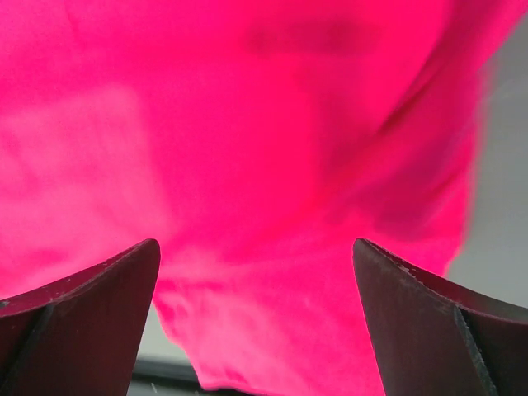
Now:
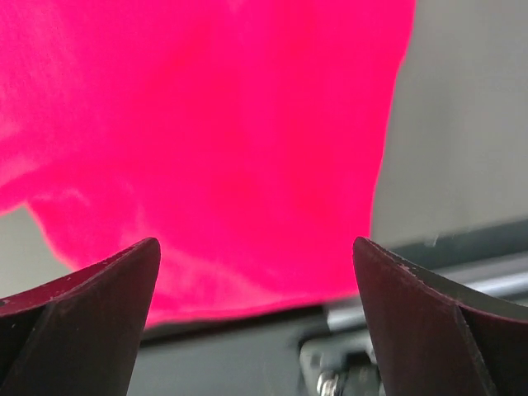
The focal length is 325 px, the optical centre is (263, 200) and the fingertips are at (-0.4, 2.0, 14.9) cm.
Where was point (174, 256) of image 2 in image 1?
[248, 347]
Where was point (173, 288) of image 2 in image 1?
[246, 369]
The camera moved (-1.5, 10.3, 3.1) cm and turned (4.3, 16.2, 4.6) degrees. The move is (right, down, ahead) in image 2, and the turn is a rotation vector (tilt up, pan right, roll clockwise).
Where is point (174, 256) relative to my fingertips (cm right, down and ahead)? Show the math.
Match in image 1: (248, 347)
Lens distortion: small
With the camera's turn undone = (248, 347) rotated by (-4.3, -16.2, -4.6) degrees = (164, 391)
Shift in y = 391 - 256 = 135 px
Pixels from centre = 391 - 200 = 191 px
Depth = (focal length * move down - pixels from centre * move ahead) / shift = (325 * 10.3 - 191 * 3.1) / 135 = (3347.5 - 592.1) / 135 = 2755.4 / 135 = 20.4 cm
Right of the camera = (x - centre x) * depth / focal length = (174 - 263) * 20.4 / 325 = -5.6 cm
Down from the camera = (y - centre y) * depth / focal length = (256 - 200) * 20.4 / 325 = 3.5 cm
From the fingertips = (right, down, depth) - fingertips = (-5.6, 3.5, 20.4) - (-0.4, 2.0, 14.9) = (-5.2, 1.5, 5.5) cm
Between the fingers? no
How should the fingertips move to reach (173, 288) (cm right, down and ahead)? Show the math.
Match in image 1: (246, 369)
Lens distortion: small
With the camera's turn undone = (246, 369) rotated by (-4.3, -16.2, -4.6) degrees = (163, 416)
Shift in y = 416 - 288 = 128 px
Pixels from centre = 416 - 200 = 216 px
Depth = (focal length * move down - pixels from centre * move ahead) / shift = (325 * 10.3 - 216 * 3.1) / 128 = (3347.5 - 669.6) / 128 = 2677.9 / 128 = 20.9 cm
Right of the camera = (x - centre x) * depth / focal length = (173 - 263) * 20.9 / 325 = -5.8 cm
Down from the camera = (y - centre y) * depth / focal length = (288 - 200) * 20.9 / 325 = 5.7 cm
From the fingertips = (right, down, depth) - fingertips = (-5.8, 5.7, 20.9) - (-0.4, 2.0, 14.9) = (-5.4, 3.7, 6.0) cm
Between the fingers? no
